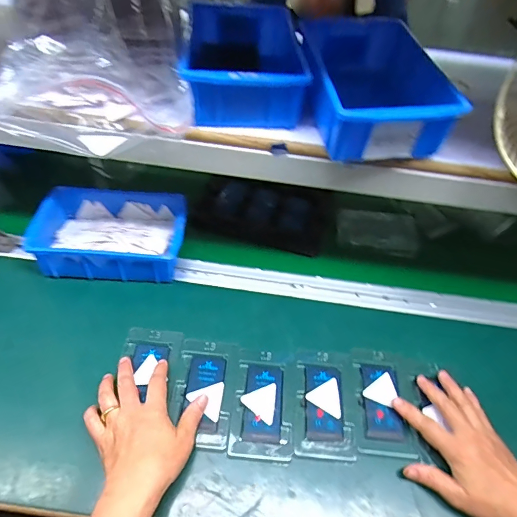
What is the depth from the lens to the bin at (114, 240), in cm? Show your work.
Edges: (26, 229), (183, 240)
True size across the view ≈ 23.4 cm
Size in the image = √((183 - 26)² + (240 - 229)²) = 157 px
Focal length ≈ 390 px
Distance = focal length × true size / size in the image = 390 × 23.4 / 157 = 58.1 cm
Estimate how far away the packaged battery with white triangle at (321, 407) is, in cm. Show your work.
Edges: (325, 352), (325, 460)
True size across the view ≈ 13.0 cm
Size in the image = 460 - 352 = 108 px
Distance = focal length × true size / size in the image = 390 × 13.0 / 108 = 46.9 cm
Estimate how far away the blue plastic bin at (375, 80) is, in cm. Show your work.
Edges: (312, 103), (472, 105)
True size across the view ≈ 18.2 cm
Size in the image = √((472 - 312)² + (105 - 103)²) = 160 px
Distance = focal length × true size / size in the image = 390 × 18.2 / 160 = 44.4 cm
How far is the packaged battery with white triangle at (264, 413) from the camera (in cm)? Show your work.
Edges: (271, 352), (259, 460)
True size across the view ≈ 13.1 cm
Size in the image = √((271 - 259)² + (460 - 352)²) = 109 px
Distance = focal length × true size / size in the image = 390 × 13.1 / 109 = 46.9 cm
